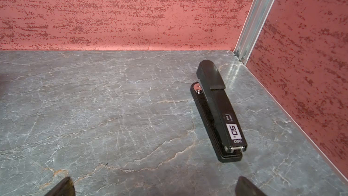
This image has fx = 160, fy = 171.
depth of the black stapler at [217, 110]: 21.6 centimetres
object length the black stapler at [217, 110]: 14.6 centimetres
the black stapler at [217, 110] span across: 5.2 centimetres
